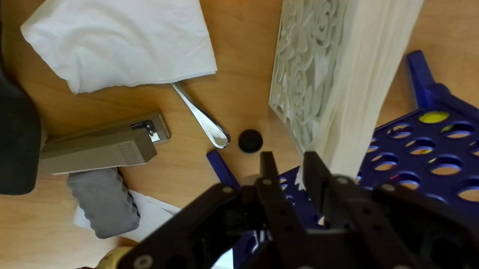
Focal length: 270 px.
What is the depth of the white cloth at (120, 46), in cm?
24.3
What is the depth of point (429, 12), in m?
0.290
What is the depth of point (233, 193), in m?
0.117
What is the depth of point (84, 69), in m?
0.275
